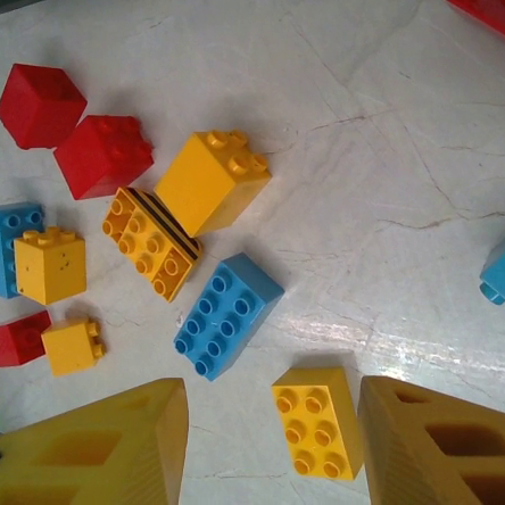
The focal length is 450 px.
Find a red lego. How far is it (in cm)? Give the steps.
Position in the image: (40, 107)
Endpoints: (25, 149), (55, 68)
Span in pixels = √((55 − 25)² + (149 − 68)²) = 86 px
True span ≈ 5.3 cm
Depth = focal length × true span ÷ span in pixels = 450 × 5.3 ÷ 86 = 27.7 cm
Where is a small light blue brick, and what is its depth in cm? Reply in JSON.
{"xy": [240, 295], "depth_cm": 21.8}
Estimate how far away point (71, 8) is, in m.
0.268
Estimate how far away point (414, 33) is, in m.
0.172
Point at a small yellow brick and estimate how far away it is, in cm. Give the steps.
Position in the image: (313, 402)
Endpoints: (306, 369), (332, 478)
Span in pixels = √((332 − 306)² + (478 − 369)²) = 112 px
True span ≈ 5.1 cm
Depth = focal length × true span ÷ span in pixels = 450 × 5.1 ÷ 112 = 20.5 cm
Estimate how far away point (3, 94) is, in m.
0.267
